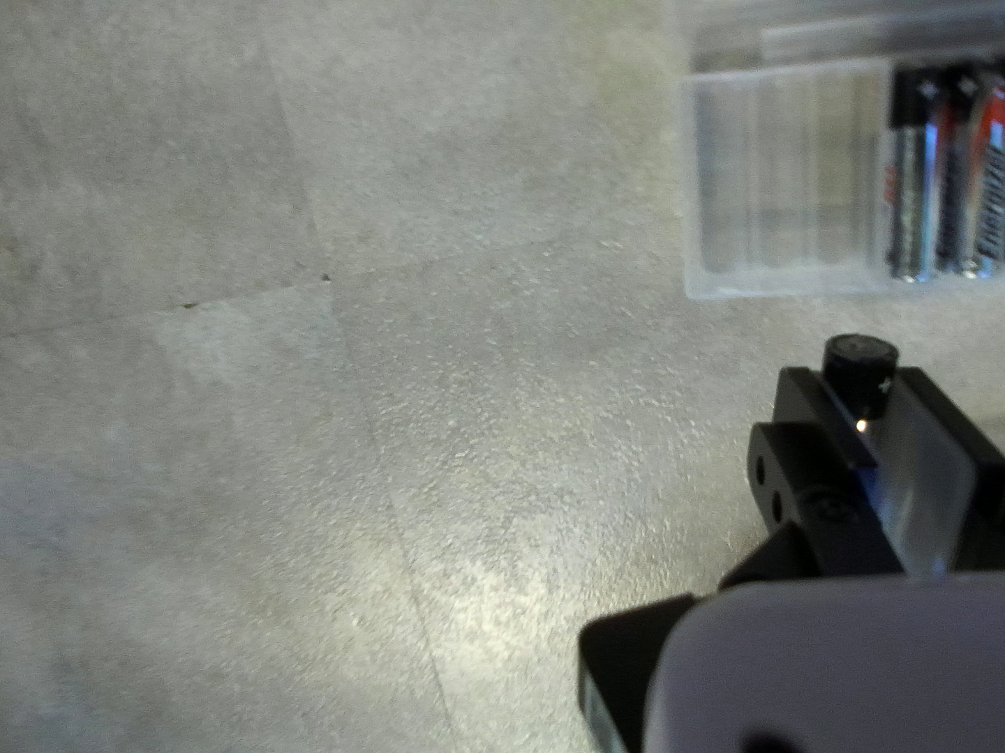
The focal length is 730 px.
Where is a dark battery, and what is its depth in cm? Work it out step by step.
Pixel: (861, 367)
Opposite edges: (823, 366), (890, 384)
Size in pixels = √((890 − 823)² + (384 − 366)²) = 69 px
True size ≈ 1.3 cm
Depth = focal length × true size / size in pixels = 730 × 1.3 / 69 = 13.8 cm
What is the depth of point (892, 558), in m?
0.10
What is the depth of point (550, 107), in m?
0.21
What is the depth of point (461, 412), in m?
0.25
